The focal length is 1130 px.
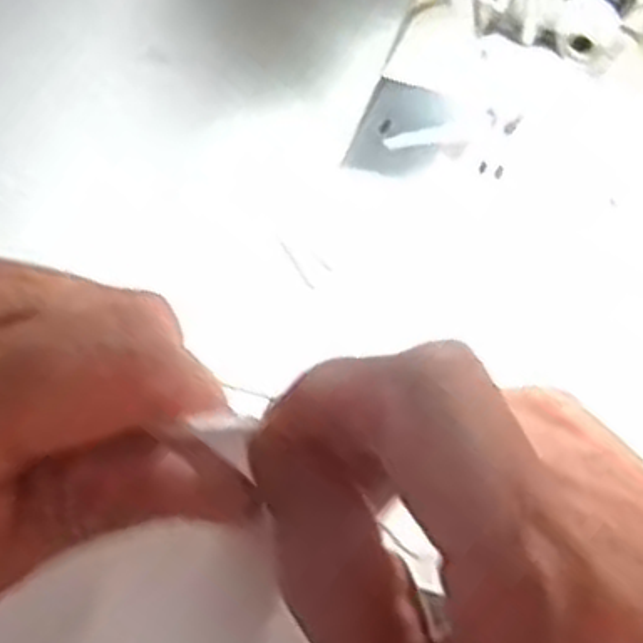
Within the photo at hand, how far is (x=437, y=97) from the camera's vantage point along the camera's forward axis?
51.5 centimetres

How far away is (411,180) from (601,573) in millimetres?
356

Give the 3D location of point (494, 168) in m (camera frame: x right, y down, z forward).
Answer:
(0.074, -0.064, 0.490)

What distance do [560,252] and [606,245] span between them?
1.9 centimetres

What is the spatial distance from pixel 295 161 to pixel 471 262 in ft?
0.294

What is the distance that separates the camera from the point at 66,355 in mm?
176

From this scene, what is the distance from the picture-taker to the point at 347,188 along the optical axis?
1.624ft

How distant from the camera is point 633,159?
1.582ft

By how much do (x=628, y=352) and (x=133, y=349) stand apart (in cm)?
30.5

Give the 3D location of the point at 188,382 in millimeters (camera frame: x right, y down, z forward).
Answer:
(-22, 10, 189)

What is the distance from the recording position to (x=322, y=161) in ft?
1.647

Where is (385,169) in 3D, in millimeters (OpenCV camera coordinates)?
(28, -64, 498)

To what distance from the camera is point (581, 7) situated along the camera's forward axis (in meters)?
0.359

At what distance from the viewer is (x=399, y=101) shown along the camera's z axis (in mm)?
516

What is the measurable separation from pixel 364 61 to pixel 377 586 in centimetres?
38.9

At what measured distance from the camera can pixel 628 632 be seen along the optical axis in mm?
152

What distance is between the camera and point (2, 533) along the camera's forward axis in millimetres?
190
